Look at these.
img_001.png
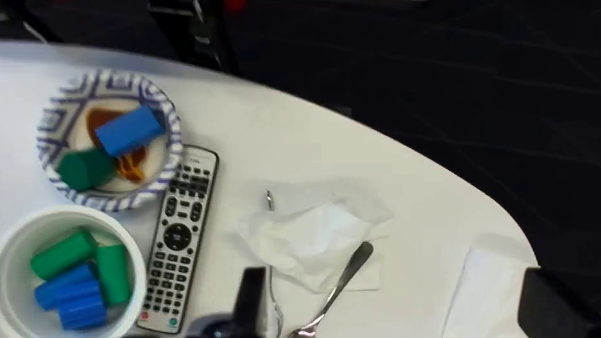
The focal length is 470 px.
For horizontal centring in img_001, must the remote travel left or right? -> right
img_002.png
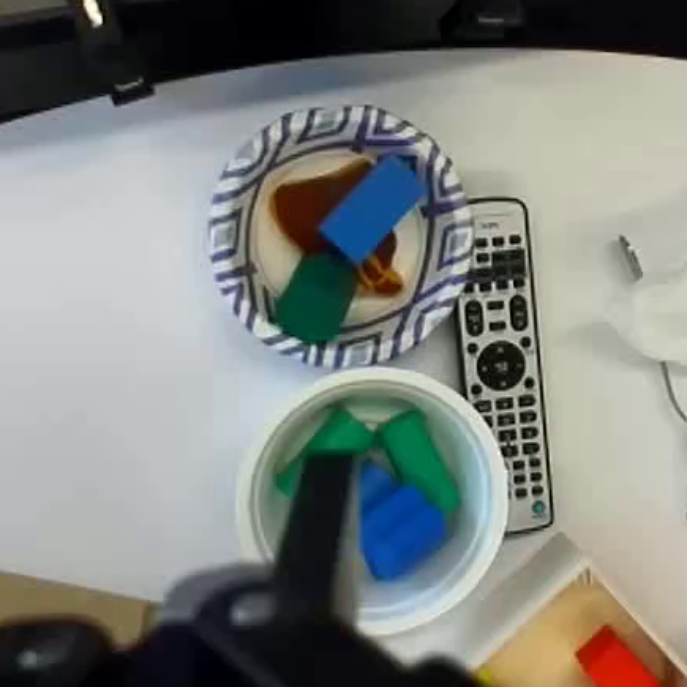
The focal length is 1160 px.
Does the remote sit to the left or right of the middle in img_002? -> right
